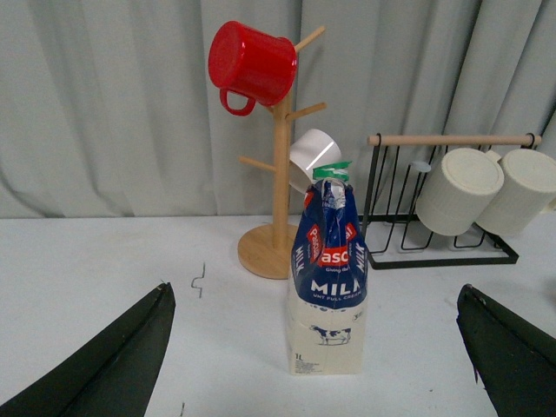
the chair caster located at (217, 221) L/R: Not in frame.
